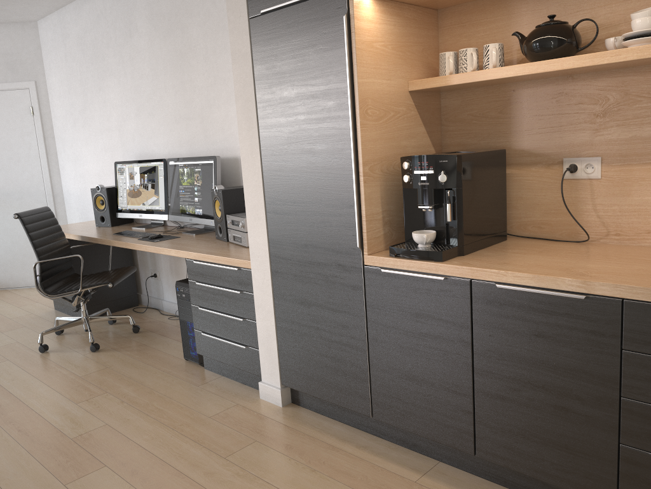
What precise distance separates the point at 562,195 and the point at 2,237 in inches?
227

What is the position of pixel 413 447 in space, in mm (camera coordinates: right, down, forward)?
(376, 868, 2409)

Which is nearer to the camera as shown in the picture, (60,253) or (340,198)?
(340,198)

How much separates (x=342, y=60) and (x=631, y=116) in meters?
1.11

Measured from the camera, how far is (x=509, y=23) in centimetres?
235

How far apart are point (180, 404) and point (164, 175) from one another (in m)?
1.90

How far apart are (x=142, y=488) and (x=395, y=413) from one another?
107 centimetres

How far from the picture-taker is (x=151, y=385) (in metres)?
3.29

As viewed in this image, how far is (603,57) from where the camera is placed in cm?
190

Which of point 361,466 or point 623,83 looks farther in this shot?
point 361,466

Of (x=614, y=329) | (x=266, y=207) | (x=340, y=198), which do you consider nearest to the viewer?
(x=614, y=329)

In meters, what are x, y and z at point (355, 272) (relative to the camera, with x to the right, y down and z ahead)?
(0.13, 0.12, 2.40)

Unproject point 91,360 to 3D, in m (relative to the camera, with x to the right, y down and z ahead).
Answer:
(-1.56, 0.77, 3.77)

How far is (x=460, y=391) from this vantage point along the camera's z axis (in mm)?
2128

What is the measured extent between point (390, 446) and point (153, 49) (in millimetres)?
3348

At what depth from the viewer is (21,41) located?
564 cm

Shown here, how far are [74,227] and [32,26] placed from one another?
2.29 metres

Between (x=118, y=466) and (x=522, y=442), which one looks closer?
(x=522, y=442)

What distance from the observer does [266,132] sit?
263 cm

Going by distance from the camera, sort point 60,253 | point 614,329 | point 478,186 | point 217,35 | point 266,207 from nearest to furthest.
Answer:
1. point 614,329
2. point 478,186
3. point 266,207
4. point 217,35
5. point 60,253

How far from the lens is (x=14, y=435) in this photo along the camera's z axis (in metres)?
2.80

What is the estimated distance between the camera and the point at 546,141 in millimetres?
2331

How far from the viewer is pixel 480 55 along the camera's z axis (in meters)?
2.46
